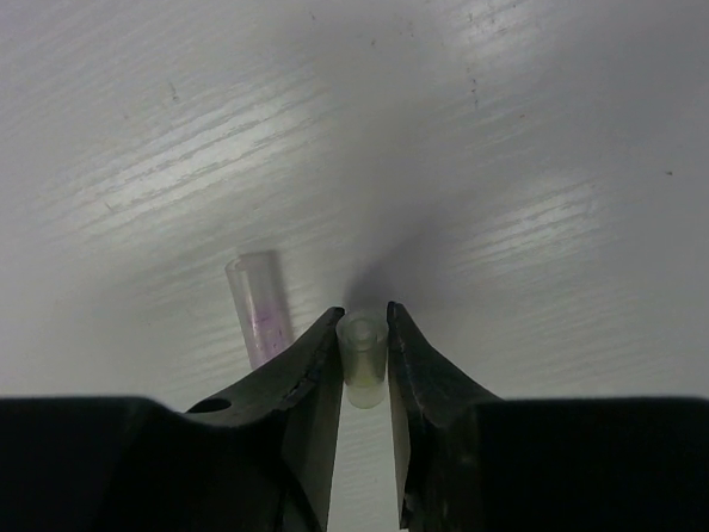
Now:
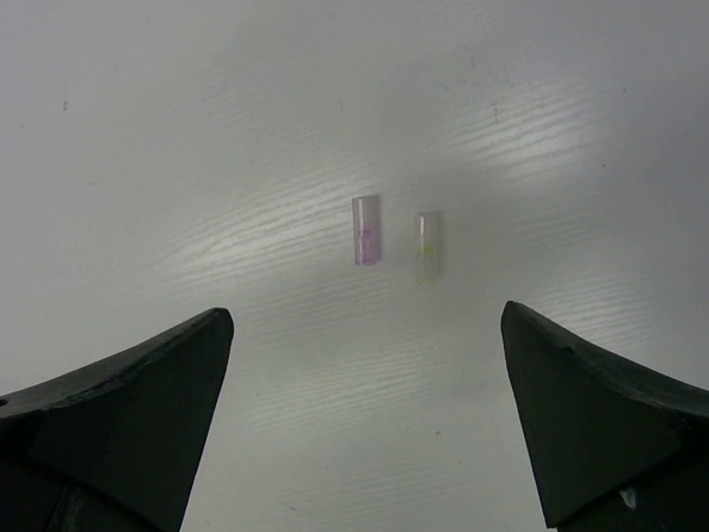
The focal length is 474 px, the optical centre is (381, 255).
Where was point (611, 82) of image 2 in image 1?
[702, 17]
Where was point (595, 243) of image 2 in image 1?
[651, 300]
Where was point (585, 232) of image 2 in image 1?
[637, 284]
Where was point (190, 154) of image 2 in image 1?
out of view
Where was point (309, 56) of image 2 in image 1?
out of view
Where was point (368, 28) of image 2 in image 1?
out of view
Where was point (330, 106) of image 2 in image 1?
[159, 96]
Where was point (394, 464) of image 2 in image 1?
out of view
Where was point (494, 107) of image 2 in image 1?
[480, 79]
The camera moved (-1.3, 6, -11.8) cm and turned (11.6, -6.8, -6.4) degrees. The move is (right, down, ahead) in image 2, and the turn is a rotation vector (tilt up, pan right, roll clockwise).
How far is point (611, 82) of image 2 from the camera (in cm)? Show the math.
Match in image 1: (702, 17)
Lens distortion: small
Without the rotation = (702, 17) rotated by (-11.6, 6.8, 6.4) degrees = (784, 151)
Shift in x = 784 − 611 = 173 px
Pixels from centre = 784 − 381 = 403 px
Depth = (focal length × move right − pixels from centre × move ahead) / shift = (474 × (-1.3) − 403 × (-11.8)) / 173 = (-616.2 − (-4755.4)) / 173 = 4139.2 / 173 = 23.9 cm
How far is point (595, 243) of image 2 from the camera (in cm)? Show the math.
Match in image 1: (651, 300)
Lens distortion: small
Without the rotation = (651, 300) rotated by (-11.6, 6.8, 6.4) degrees = (734, 446)
Shift in y = 446 − 243 = 203 px
Pixels from centre = 446 − 255 = 191 px
Depth = (focal length × move down − pixels from centre × move ahead) / shift = (474 × 6 − 191 × (-11.8)) / 203 = (2844 − (-2253.8)) / 203 = 5097.8 / 203 = 25.1 cm
